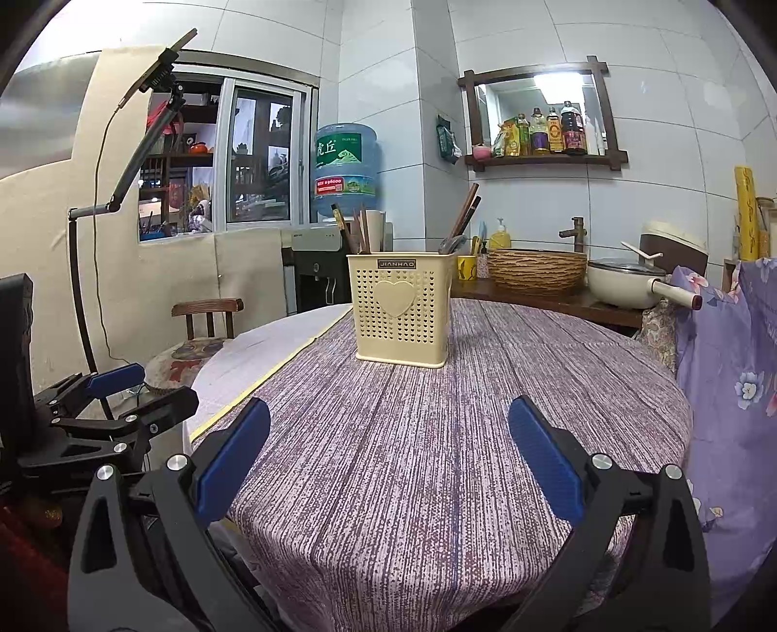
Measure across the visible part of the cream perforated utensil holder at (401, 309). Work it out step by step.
Real size: about 13.5 cm
Edge pixels: (353, 309), (448, 310)
Size in pixels = sqrt((448 - 353)^2 + (310 - 309)^2) = 95 px
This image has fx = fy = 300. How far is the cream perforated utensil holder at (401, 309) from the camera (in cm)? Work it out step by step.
Distance = focal length * real size / size in pixels = 300 * 13.5 / 95 = 42.6 cm
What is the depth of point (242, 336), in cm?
54.8
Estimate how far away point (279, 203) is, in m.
1.213
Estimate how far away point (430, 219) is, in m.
1.133
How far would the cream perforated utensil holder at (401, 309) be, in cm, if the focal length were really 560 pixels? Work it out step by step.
Distance = focal length * real size / size in pixels = 560 * 13.5 / 95 = 79.6 cm
